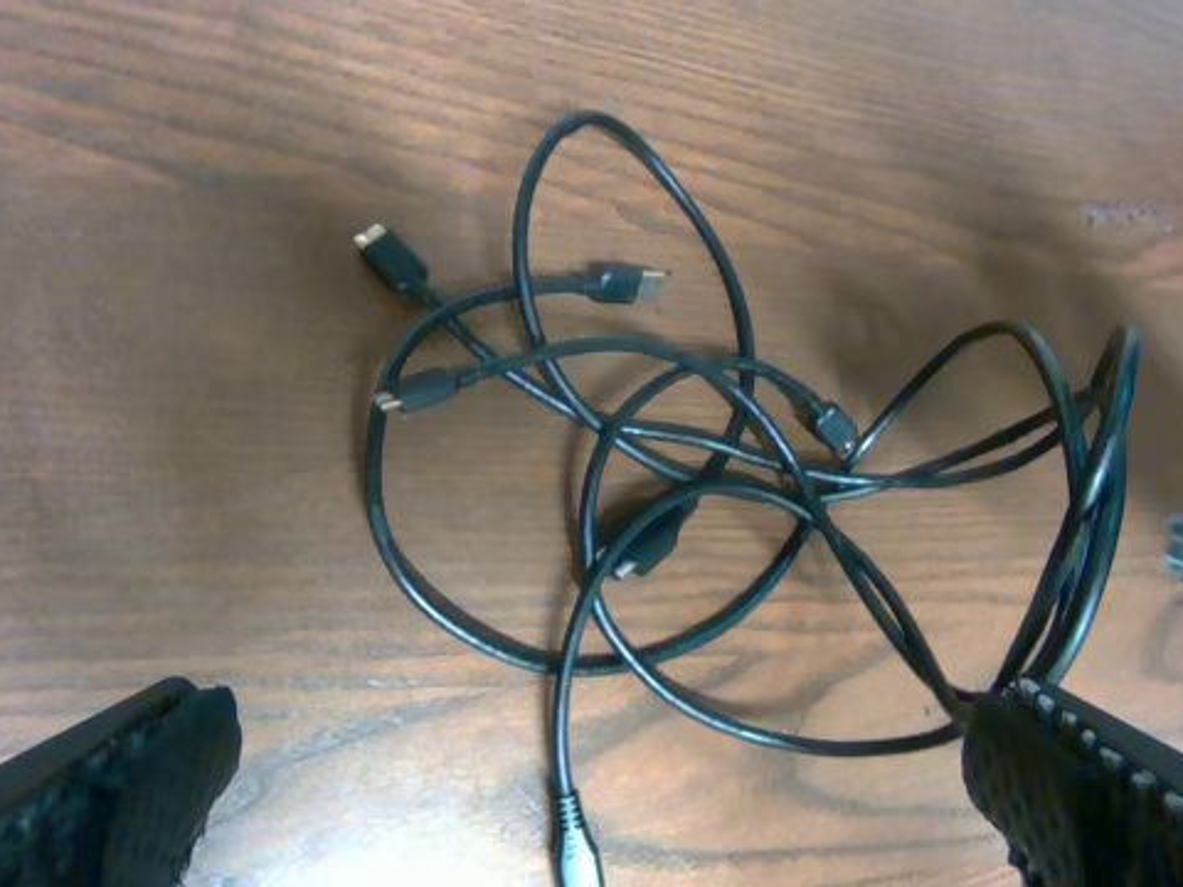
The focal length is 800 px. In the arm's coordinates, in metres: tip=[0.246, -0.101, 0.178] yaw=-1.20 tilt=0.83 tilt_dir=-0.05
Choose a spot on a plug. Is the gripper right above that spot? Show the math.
Plug: pixel (622, 284)
Spot straight below the gripper: (372, 693)
Error right in the image ≈ 0.081 m
Error up in the image ≈ 0.157 m
Image right, in the arm's axes = (cos(yaw), sin(yaw)) = (cos(-1.20), sin(-1.20)) = (0.362, -0.932)
Image up, in the arm's axes = (-sin(yaw), cos(yaw)) = (0.932, 0.362)
Move = error right × image right + error up × image up = 0.081 × (0.362, -0.932) + 0.157 × (0.932, 0.362) = (0.176, -0.019) m
New position = tip + move = (0.246, -0.101) + (0.176, -0.019) = (0.422, -0.120) m
Length of the move = √(0.176² + (-0.019)²) = 0.177 m
Lined up (within 0.02 m)? 0.177 ≥ 0.02, so no
